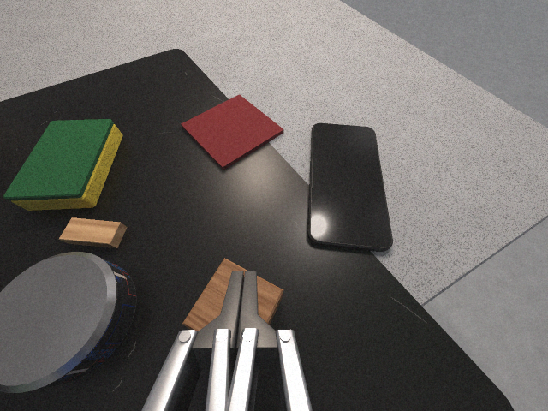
Checking: how far is the tile @ (231, 130) from my camera right now?
Answer: roughly 277 millimetres
what depth is the block @ (93, 233) at
Answer: roughly 202 millimetres
Tell me the distance from the viewpoint to the can @ (62, 320).
Answer: roughly 147 millimetres
